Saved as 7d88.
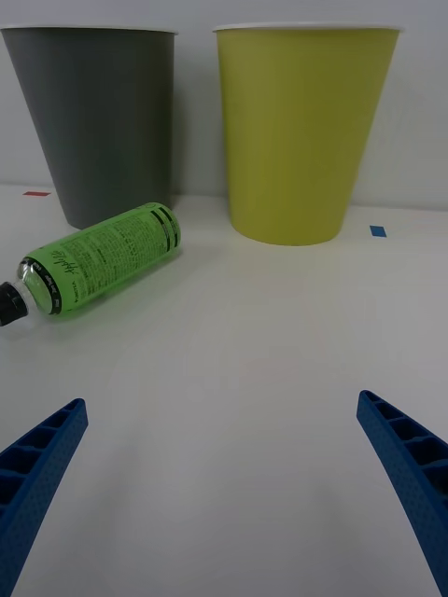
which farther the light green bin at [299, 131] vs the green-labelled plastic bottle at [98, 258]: The light green bin
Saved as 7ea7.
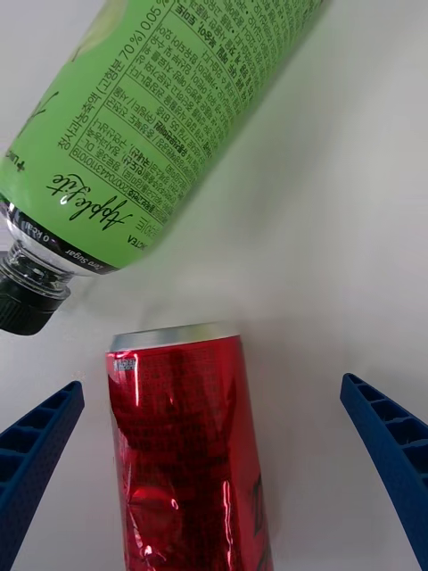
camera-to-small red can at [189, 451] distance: 109 mm
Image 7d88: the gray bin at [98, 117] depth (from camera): 410 mm
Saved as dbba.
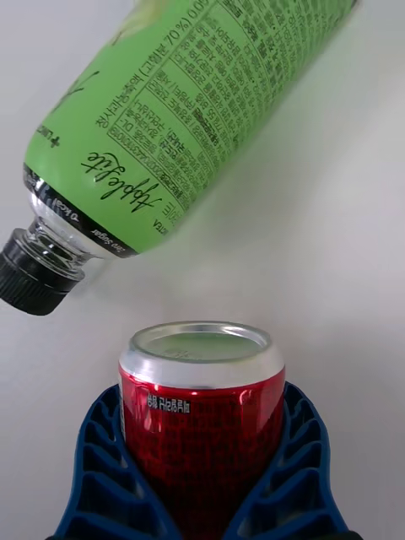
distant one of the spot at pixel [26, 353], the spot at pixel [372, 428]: The spot at pixel [26, 353]
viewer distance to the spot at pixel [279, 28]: 113 mm
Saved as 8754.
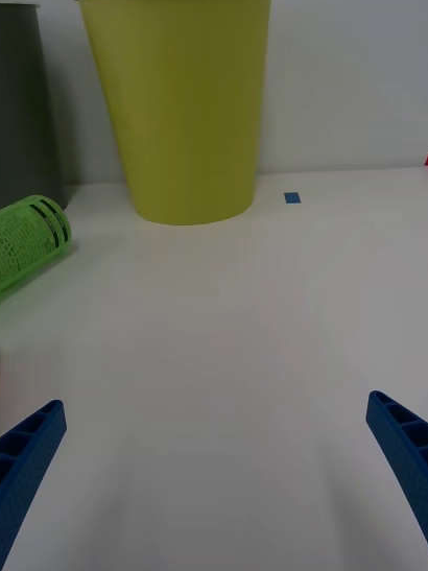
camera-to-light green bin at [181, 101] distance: 403 mm
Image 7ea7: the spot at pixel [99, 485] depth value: 169 mm
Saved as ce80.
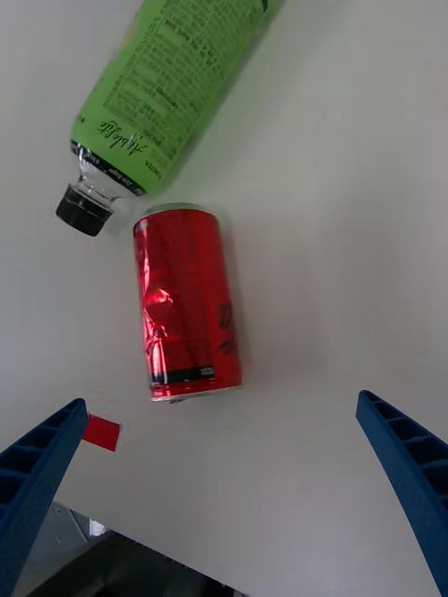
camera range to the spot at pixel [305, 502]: 206 mm
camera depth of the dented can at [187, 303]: 190 mm
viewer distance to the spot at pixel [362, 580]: 192 mm
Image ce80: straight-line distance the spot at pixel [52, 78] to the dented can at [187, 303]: 271 mm
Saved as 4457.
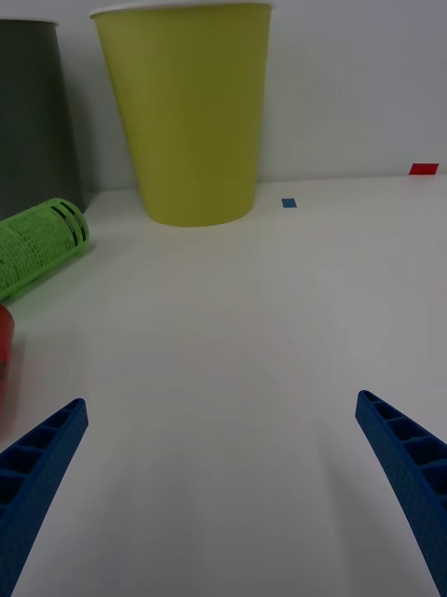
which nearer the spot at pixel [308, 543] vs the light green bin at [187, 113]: The spot at pixel [308, 543]
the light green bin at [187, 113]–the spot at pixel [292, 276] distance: 210 mm
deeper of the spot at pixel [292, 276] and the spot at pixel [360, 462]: The spot at pixel [292, 276]
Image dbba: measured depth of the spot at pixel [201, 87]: 109 mm
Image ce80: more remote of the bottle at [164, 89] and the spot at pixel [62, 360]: The spot at pixel [62, 360]
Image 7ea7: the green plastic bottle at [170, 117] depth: 117 mm
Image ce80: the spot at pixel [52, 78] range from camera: 320 mm
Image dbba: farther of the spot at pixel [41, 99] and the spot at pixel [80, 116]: The spot at pixel [41, 99]
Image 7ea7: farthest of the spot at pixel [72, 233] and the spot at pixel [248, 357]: The spot at pixel [248, 357]
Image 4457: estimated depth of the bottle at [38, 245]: 355 mm
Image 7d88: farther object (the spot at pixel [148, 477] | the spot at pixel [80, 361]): The spot at pixel [80, 361]
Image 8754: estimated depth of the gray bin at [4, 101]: 426 mm
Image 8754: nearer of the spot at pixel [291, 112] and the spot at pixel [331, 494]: The spot at pixel [331, 494]
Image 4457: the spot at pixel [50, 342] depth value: 299 mm
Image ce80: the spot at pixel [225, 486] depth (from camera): 223 mm
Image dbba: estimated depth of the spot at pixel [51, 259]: 127 mm
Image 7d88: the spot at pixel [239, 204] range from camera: 478 mm
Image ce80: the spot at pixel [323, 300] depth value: 215 mm
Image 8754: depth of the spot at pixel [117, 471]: 222 mm
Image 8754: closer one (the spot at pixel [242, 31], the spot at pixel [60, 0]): The spot at pixel [242, 31]
